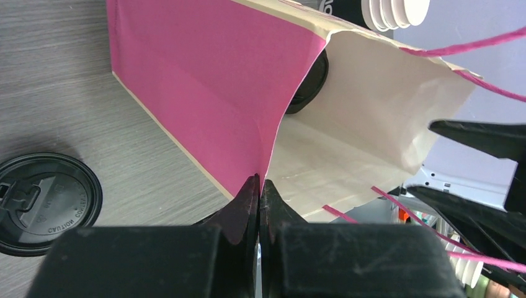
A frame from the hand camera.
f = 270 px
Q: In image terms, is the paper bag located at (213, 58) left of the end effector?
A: yep
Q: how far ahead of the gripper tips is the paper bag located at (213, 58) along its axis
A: 57 millimeters
